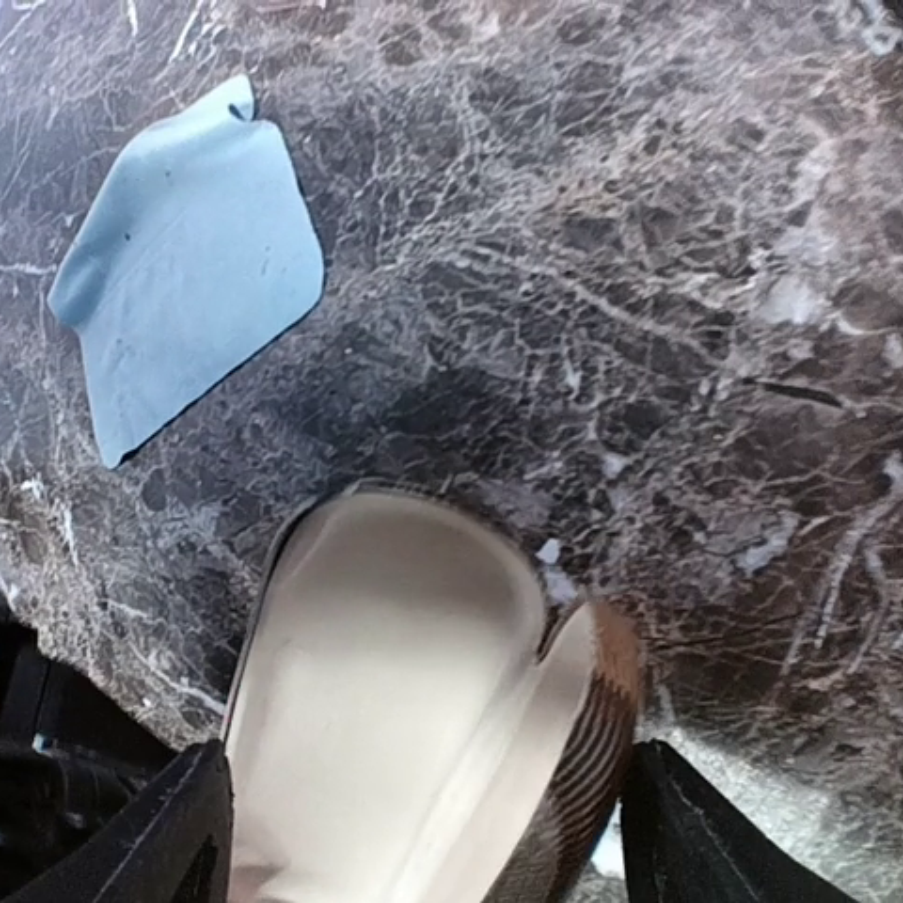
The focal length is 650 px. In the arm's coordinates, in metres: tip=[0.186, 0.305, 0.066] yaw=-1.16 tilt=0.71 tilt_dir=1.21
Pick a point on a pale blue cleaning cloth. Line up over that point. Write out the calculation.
Pale blue cleaning cloth: pixel (192, 262)
Going straight down, the gripper lands at: (556, 681)
Offset right in the picture: about -0.132 m
Offset up in the picture: about 0.123 m
Picture right, in the arm's axes = (cos(yaw), sin(yaw)) = (cos(-1.16), sin(-1.16)) = (0.399, -0.917)
Picture up, in the arm's axes = (-sin(yaw), cos(yaw)) = (0.917, 0.399)
Move = offset right * picture right + offset up * picture up = -0.132 * (0.399, -0.917) + 0.123 * (0.917, 0.399) = (0.060, 0.170) m
New position = tip + move = (0.186, 0.305) + (0.060, 0.170) = (0.246, 0.475) m
Length of the move = sqrt(0.060^2 + 0.170^2) = 0.180 m
Lined up to begin with (within 0.02 m)? 0.180 >= 0.02, so no
